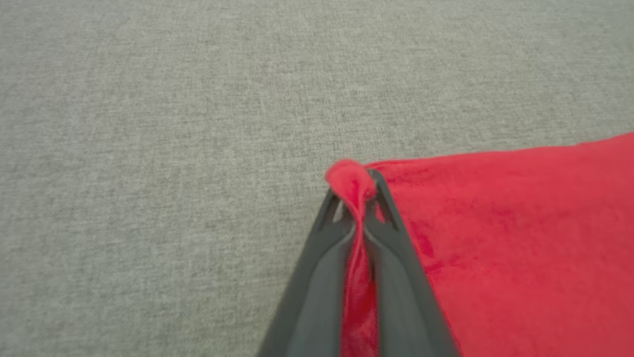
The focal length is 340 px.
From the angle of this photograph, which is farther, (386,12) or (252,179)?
(386,12)

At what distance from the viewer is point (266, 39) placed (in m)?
0.170

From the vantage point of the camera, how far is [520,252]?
111mm

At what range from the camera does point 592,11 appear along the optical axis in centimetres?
19.5

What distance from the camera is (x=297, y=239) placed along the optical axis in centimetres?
11.5

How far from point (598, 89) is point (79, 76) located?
0.825 feet

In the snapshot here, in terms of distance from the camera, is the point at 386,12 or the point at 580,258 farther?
the point at 386,12

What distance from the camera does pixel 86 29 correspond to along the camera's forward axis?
6.91 inches

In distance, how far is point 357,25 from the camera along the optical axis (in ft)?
0.586

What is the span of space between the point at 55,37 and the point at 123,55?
0.140ft

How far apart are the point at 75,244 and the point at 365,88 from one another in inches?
4.92

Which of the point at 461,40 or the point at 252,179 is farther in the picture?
the point at 461,40

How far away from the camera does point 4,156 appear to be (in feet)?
0.441

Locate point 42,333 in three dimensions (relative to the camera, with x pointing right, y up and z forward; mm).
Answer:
(-80, -45, 103)

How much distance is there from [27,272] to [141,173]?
4.5 centimetres

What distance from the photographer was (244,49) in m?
0.165

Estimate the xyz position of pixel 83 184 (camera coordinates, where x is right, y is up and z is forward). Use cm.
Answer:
(-8.4, -0.2, 12.7)

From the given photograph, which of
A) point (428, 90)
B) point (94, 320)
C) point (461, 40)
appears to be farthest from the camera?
point (461, 40)

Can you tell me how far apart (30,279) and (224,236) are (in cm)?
6.0

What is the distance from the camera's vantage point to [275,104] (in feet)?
0.479

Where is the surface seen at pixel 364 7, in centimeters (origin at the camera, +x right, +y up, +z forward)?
(2.8, 10.1, 19.0)

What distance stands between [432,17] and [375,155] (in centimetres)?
10.8

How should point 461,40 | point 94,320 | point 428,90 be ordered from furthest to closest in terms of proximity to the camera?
point 461,40, point 428,90, point 94,320
